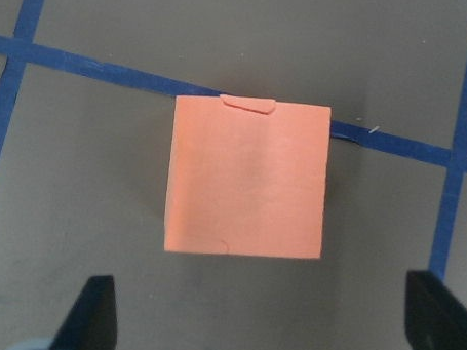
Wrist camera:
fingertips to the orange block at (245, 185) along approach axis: 28 millimeters.
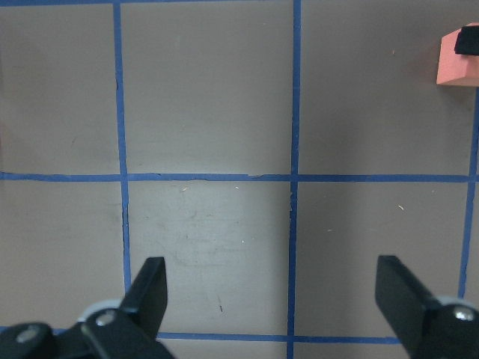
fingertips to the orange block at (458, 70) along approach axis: 293 millimeters.
